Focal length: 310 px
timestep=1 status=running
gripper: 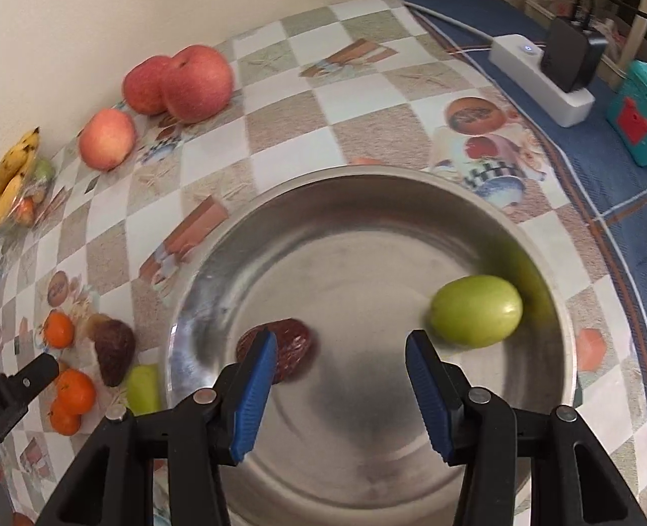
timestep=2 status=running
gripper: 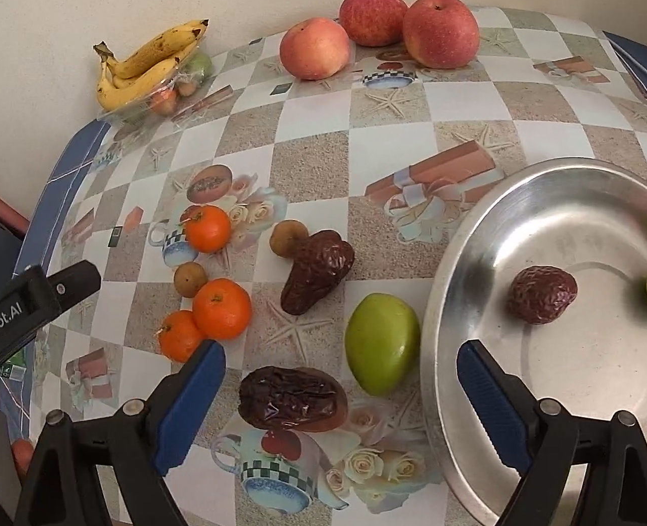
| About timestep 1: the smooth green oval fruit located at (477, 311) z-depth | 5.5 inches |
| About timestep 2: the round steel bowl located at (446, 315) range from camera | 5.5 inches |
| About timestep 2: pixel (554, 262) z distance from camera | 6.0 inches |
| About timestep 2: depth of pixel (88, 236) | 12.1 inches |
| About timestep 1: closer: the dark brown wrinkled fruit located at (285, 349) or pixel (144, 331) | The dark brown wrinkled fruit located at (285, 349) |
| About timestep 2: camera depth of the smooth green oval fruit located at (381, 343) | 5.6 inches |
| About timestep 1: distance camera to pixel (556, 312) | 5.0 inches |
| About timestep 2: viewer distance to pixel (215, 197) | 10.1 inches |
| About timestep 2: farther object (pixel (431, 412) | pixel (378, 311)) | Pixel (378, 311) |
